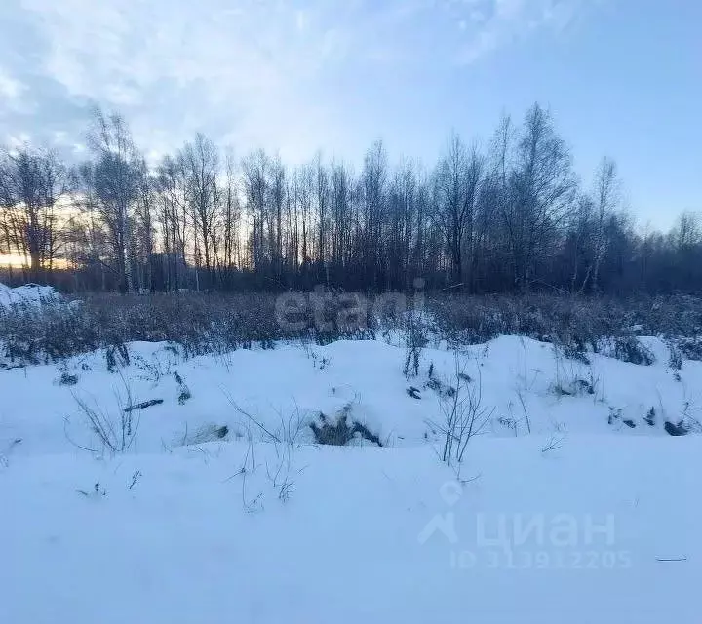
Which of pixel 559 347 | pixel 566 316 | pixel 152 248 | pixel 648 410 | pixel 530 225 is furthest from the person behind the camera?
pixel 152 248

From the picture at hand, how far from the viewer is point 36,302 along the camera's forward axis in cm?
1295

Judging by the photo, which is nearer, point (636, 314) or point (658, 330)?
point (658, 330)

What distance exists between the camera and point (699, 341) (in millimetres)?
6895

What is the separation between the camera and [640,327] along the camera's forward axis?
28.4 ft

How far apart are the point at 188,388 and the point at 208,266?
2514 cm

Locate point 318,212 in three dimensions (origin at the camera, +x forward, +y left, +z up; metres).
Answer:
(27.23, 2.61, 8.00)

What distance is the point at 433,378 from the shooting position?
5367 millimetres

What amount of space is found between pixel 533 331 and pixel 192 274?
31.1 metres

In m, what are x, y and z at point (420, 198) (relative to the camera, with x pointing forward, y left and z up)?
(25.64, -5.25, 8.56)

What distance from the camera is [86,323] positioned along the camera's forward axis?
8578 mm

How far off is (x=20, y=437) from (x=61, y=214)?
30.6 metres

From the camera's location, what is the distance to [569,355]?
614cm

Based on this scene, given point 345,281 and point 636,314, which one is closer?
point 636,314

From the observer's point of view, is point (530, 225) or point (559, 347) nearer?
point (559, 347)

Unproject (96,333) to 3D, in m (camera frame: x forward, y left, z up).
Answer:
(7.71, 5.77, -0.50)

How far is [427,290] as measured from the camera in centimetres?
2070

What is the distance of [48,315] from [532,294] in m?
18.2

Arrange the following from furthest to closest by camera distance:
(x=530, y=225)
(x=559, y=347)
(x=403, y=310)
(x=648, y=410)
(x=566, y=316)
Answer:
(x=530, y=225), (x=403, y=310), (x=566, y=316), (x=559, y=347), (x=648, y=410)

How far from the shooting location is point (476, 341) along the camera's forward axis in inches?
306

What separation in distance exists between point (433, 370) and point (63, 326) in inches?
336

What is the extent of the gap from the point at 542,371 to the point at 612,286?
2336 centimetres

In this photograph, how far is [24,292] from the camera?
50.7 feet
